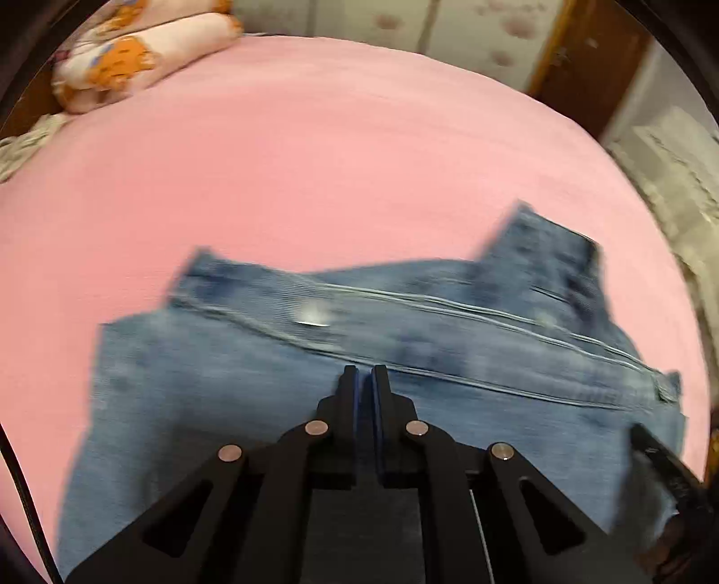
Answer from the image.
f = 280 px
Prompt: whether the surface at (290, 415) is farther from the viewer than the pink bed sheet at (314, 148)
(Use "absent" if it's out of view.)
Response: No.

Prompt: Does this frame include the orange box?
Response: No.

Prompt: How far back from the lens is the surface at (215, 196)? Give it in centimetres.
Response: 16.6

